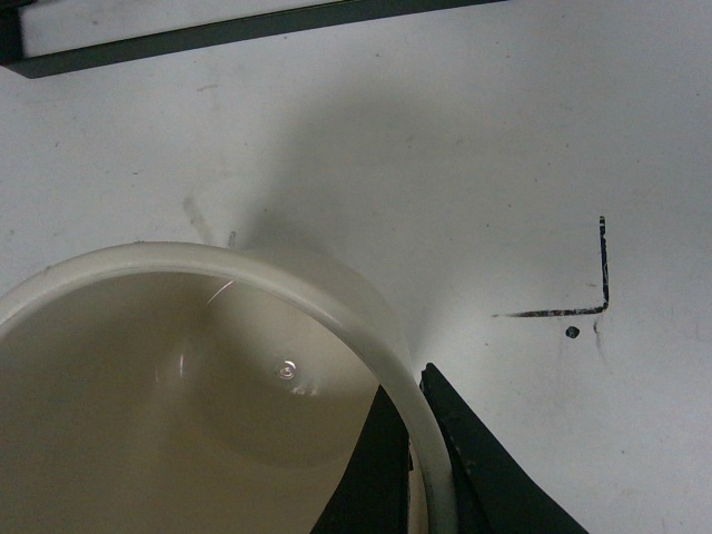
Prompt: Check whether the distance from the camera to point (86, 86) exceeds 4 inches.
Response: yes

Prompt: Need depth of point (195, 66) from the camera. I need it in inches.
Response: ~7.5 inches

Prompt: depth from camera for point (369, 105)
I need it in inches.
Response: ~7.0 inches

Prompt: quick check: point (411, 236) or point (358, 455) closer to cam?
Response: point (358, 455)

Prompt: How far is point (653, 254) from where the picture was taken in inches?
Response: ~6.4 inches

Prompt: Depth to point (324, 145), please. I need it in inches.
Response: ~7.2 inches

Prompt: What is the true 3D distance from point (369, 105) to point (86, 86) in inches?
Response: ~5.2 inches

